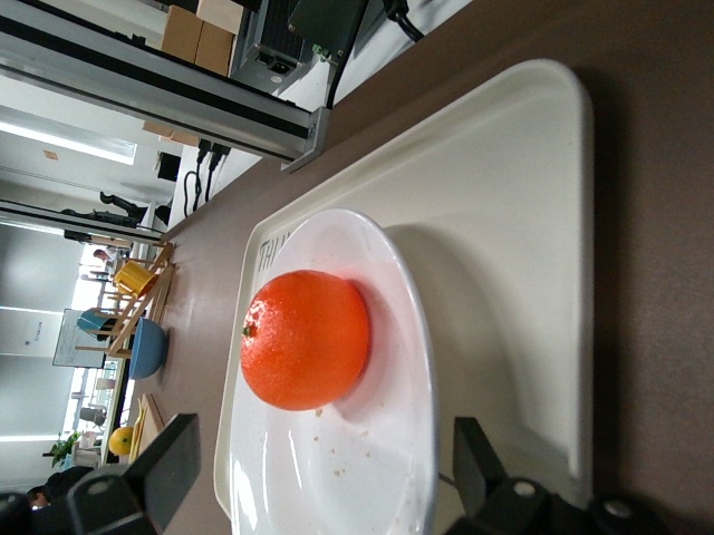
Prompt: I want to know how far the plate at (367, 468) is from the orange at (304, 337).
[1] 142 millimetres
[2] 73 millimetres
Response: [2] 73 millimetres

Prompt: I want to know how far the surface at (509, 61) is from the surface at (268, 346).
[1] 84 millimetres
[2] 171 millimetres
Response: [2] 171 millimetres

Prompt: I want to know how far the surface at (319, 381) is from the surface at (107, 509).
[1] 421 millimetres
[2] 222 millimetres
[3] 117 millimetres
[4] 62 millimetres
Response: [3] 117 millimetres

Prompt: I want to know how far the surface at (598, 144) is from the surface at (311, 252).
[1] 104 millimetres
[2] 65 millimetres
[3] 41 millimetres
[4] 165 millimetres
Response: [4] 165 millimetres

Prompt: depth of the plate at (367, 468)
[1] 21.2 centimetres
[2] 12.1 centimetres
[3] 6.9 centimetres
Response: [1] 21.2 centimetres

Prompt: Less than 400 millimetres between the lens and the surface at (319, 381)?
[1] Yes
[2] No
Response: [1] Yes

